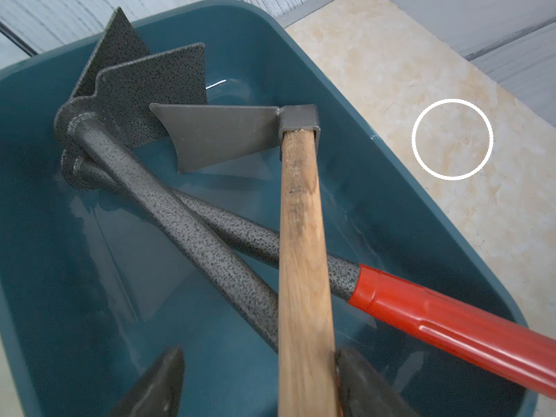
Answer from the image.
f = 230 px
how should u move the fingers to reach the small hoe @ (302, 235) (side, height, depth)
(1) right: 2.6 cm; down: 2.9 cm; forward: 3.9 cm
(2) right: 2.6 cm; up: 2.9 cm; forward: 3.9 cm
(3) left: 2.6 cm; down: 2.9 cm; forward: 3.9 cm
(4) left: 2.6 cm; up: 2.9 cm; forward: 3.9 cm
(2) right: 2.6 cm; up: 2.9 cm; forward: 3.9 cm
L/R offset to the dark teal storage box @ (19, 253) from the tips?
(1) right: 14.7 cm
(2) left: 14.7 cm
(2) left: 14.7 cm
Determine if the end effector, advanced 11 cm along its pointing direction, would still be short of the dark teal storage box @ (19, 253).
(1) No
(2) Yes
(1) No
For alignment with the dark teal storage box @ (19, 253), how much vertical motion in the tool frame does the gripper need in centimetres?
Up: 0.4 cm
